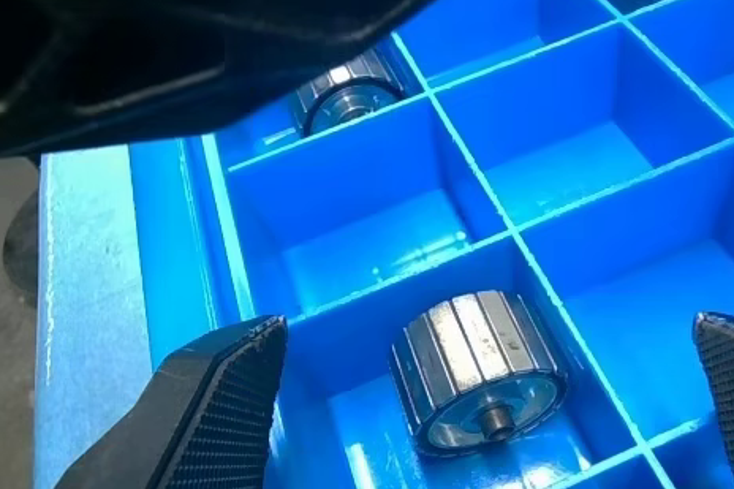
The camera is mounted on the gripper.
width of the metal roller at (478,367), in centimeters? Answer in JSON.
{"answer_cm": 3.2}

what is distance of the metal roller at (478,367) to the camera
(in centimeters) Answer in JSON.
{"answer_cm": 11.8}

